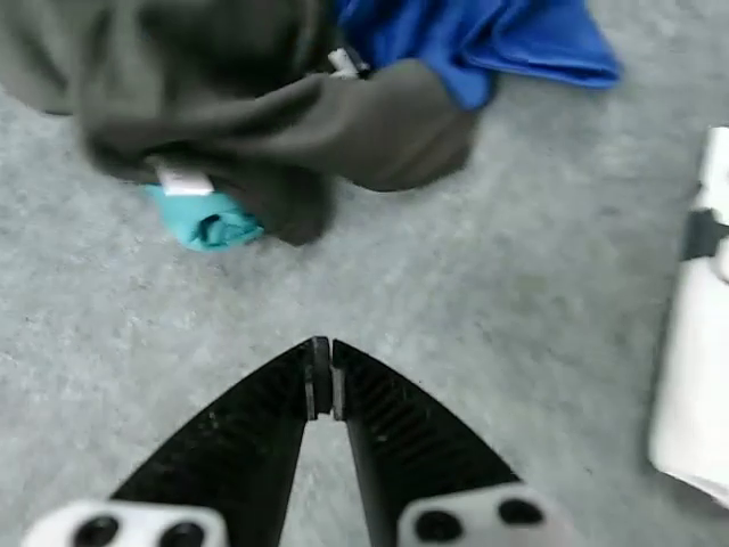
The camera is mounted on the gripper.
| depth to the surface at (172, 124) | 6.6 inches |
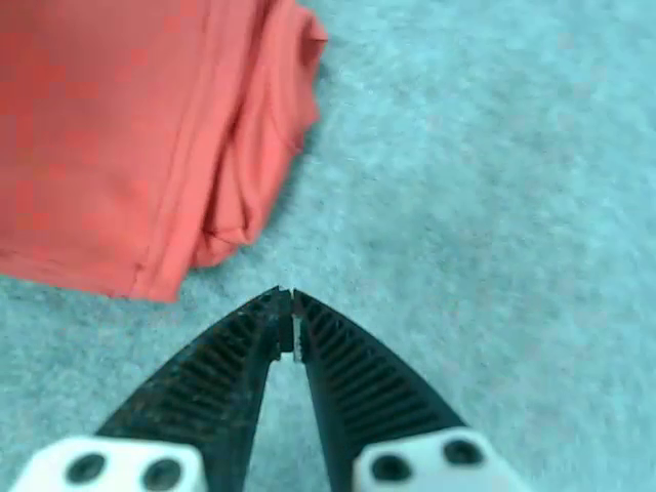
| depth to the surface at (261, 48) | 7.8 inches |
